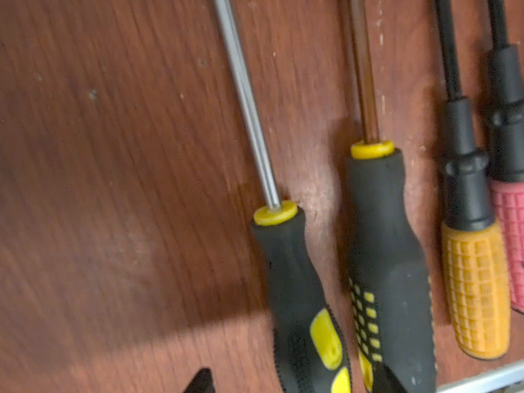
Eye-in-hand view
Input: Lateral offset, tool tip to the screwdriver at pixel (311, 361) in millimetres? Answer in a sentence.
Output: Measured sideways from the fingers, the position of the screwdriver at pixel (311, 361) is 4 mm right.
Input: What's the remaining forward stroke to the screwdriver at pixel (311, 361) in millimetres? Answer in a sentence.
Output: The gripper's remaining advance to be level with the screwdriver at pixel (311, 361) is 11 mm.
